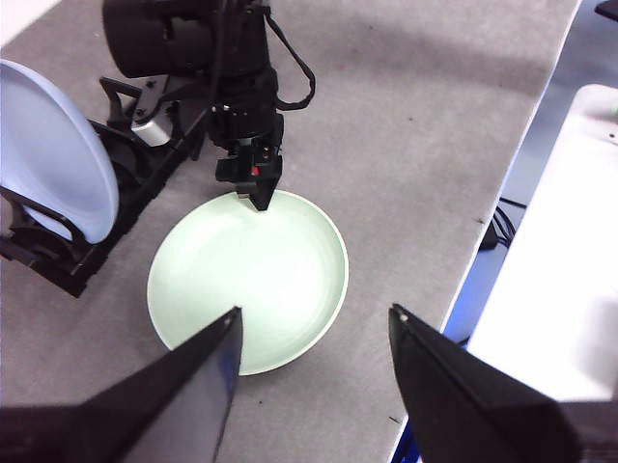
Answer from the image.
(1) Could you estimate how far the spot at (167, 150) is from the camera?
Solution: 527 mm.
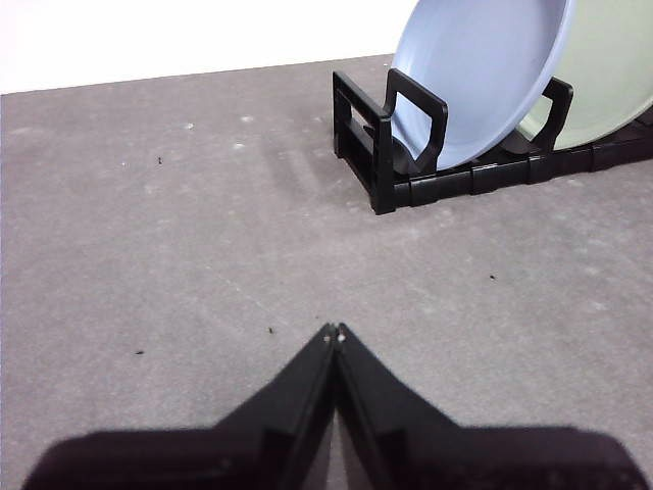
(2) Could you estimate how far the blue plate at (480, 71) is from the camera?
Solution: 379 mm.
